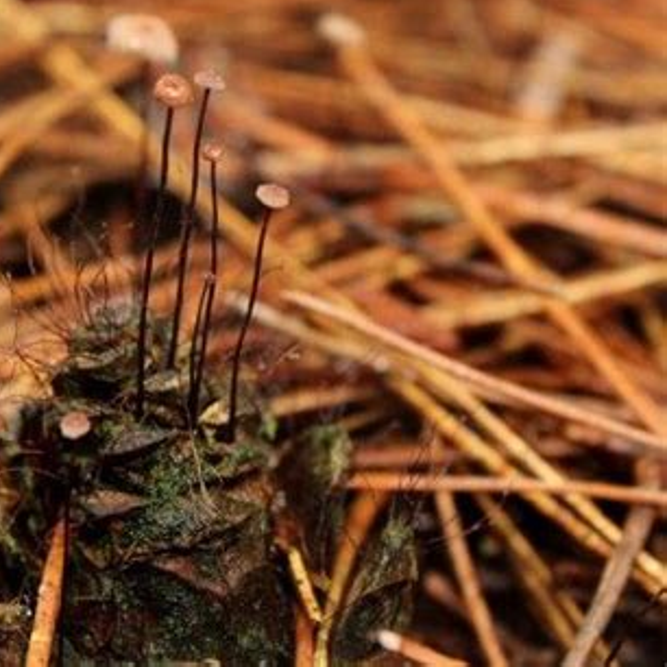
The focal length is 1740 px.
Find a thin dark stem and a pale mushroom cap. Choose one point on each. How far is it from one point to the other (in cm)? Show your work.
Thin dark stem: pixel (151, 267), depth: about 14.0 cm
Pale mushroom cap: pixel (142, 35), depth: about 15.4 cm
Gap across the image: about 2.1 cm
Depth gap = 15.4 - 14.0 = 1.4 cm
Total distance = sqrt(gap across the image^2 + depth gap^2) = sqrt(2.1^2 + 1.4^2) = 2.5 cm
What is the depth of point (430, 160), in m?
0.182
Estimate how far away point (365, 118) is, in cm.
19.6
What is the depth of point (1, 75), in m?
0.202
